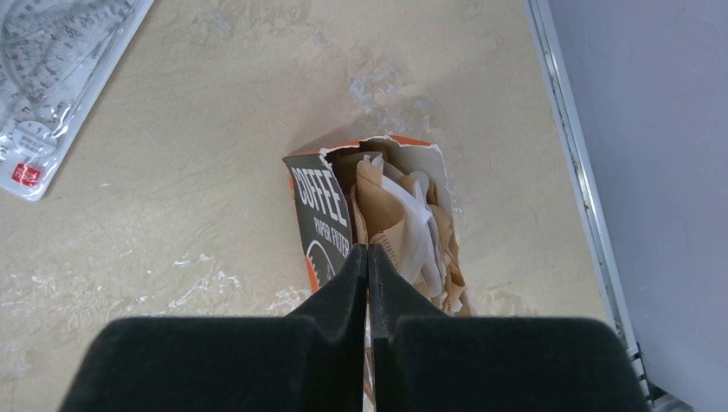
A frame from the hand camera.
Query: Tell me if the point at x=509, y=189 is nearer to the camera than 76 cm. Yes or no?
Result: Yes
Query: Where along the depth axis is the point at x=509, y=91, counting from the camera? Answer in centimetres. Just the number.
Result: 31.5
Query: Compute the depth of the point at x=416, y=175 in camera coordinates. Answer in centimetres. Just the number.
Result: 18.4
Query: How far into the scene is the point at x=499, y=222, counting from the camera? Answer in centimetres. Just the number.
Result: 33.1
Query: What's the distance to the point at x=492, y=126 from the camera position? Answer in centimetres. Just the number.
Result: 31.7
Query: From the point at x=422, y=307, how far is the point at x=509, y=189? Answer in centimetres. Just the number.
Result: 27.1
